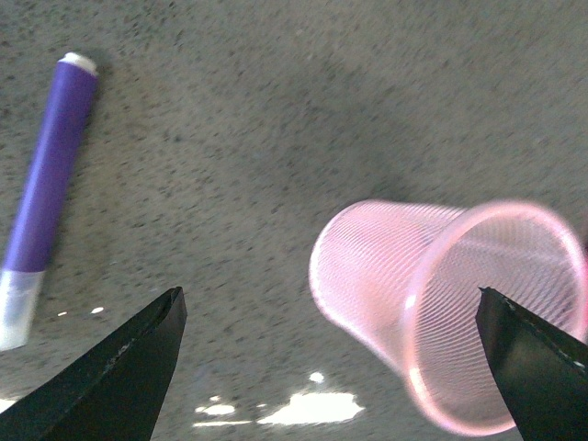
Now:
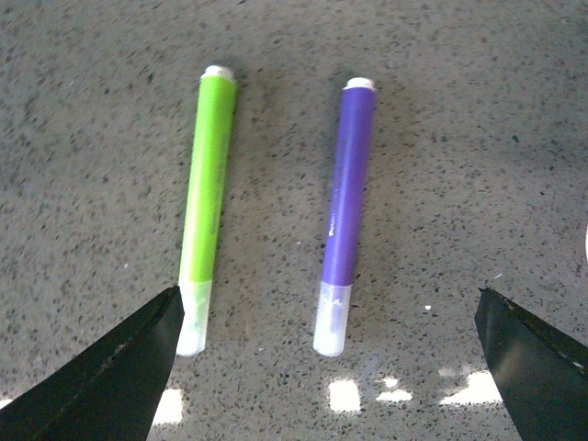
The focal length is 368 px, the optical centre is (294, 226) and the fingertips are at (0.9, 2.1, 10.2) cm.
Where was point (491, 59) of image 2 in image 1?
[236, 73]
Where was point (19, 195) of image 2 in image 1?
out of view
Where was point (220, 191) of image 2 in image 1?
out of view
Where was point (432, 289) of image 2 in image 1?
[147, 290]
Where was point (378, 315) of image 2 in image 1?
[80, 311]
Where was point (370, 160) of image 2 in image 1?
[90, 145]
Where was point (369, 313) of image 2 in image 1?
[69, 308]
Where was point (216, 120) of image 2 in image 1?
out of view
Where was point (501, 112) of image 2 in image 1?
[241, 125]
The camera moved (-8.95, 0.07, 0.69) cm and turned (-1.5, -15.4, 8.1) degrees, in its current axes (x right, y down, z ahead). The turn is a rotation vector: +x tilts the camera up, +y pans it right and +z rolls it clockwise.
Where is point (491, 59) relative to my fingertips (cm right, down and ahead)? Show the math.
Match in image 1: (236, 73)
Lens distortion: small
Corrected for the turn = (236, 73) rotated by (1.5, 15.4, -8.1) degrees = (313, 66)
Shift in x = 313 − 491 = -178 px
Pixels from centre = 313 − 294 = 19 px
Depth = (focal length × move right − pixels from centre × move ahead) ÷ shift = (368 × (-8.95) − 19 × 0.69) ÷ (-178) = (-3293.6 − 13.11) ÷ (-178) = -3306.71 ÷ (-178) = 18.6 cm
Right of the camera ≈ 10.2 cm
Down from the camera ≈ -8.5 cm
Offset = (right, down, depth) − fingertips = (10.2, -8.5, 18.6) − (0.9, 2.1, 10.2) = (9.3, -10.6, 8.4) cm
Would closing now pinch that exact spot? no
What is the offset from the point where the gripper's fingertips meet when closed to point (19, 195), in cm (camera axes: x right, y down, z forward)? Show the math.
Match in image 1: out of view, so can't triangulate
Depth by eye ≈ 16.8 cm
Right of the camera = (x − centre x) × depth ÷ focal length = (19 − 294) × 16.8 ÷ 368 = -12.6 cm
Down from the camera = (y − centre y) × depth ÷ focal length = (195 − 226) × 16.8 ÷ 368 = -1.4 cm
Offset = (right, down, depth) − fingertips = (-12.6, -1.4, 16.8) − (0.9, 2.1, 10.2) = (-13.5, -3.5, 6.6) cm
Would closing now pinch that exact spot? no
